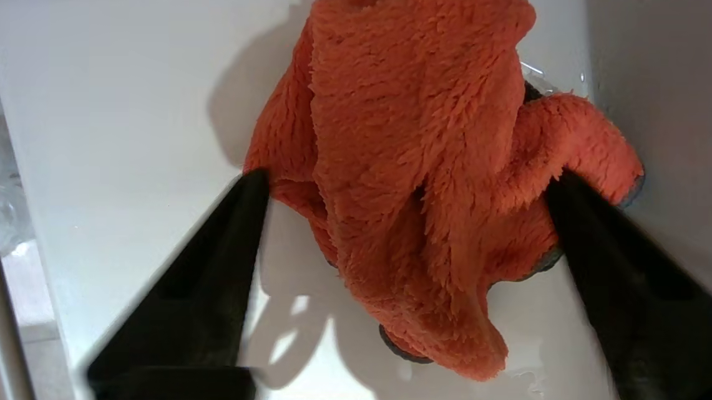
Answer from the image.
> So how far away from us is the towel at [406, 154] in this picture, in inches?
About 3.9in.
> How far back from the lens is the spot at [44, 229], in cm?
About 16.8cm.
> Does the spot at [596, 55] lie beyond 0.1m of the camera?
Yep.
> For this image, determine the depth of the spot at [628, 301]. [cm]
About 8.5cm.
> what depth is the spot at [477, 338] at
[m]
About 0.112m.
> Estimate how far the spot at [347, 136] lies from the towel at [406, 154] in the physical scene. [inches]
About 0.6in.
